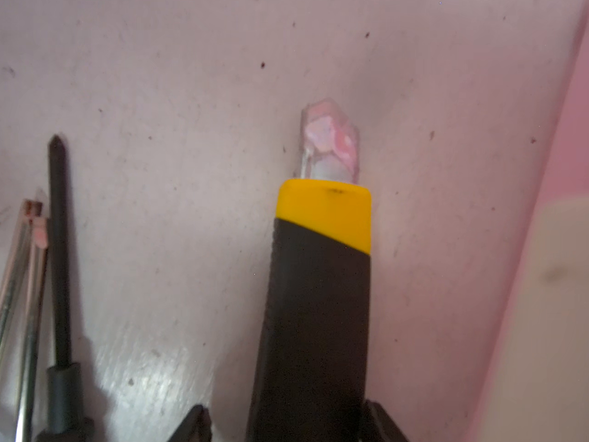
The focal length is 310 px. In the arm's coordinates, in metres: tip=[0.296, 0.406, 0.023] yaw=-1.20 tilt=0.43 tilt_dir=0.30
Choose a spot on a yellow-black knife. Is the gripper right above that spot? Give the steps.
Yellow-black knife: pixel (315, 305)
Going straight down, the gripper lands at: (276, 421)
Gap right in the picture ~ 0.011 m
Gap up in the picture ~ 0.034 m
Picture right, in the arm's axes = (cos(yaw), sin(yaw)) = (cos(-1.20), sin(-1.20)) = (0.362, -0.932)
Picture up, in the arm's axes = (-sin(yaw), cos(yaw)) = (0.932, 0.362)
Move = gap right * picture right + gap up * picture up = 0.011 * (0.362, -0.932) + 0.034 * (0.932, 0.362) = (0.036, 0.002) m
Goal = tip + move = (0.296, 0.406) + (0.036, 0.002) = (0.332, 0.408) m
Length of the move = sqrt(0.036**2 + 0.002**2) = 0.036 m
Lined up (within 0.02 m)? 0.036 >= 0.02, so no
